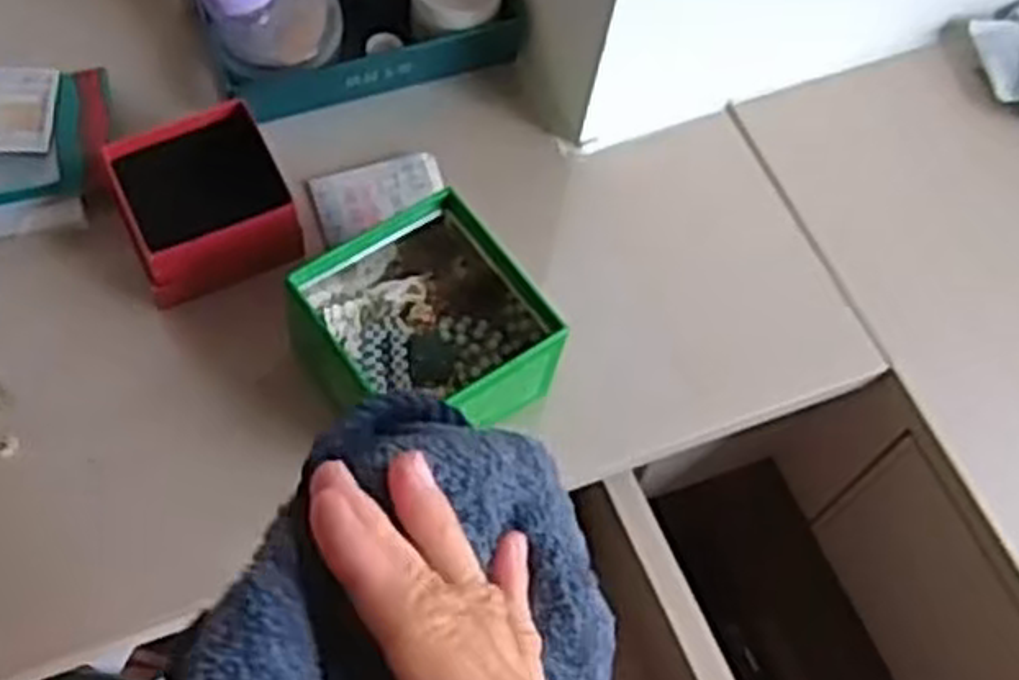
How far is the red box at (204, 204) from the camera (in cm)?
63.5
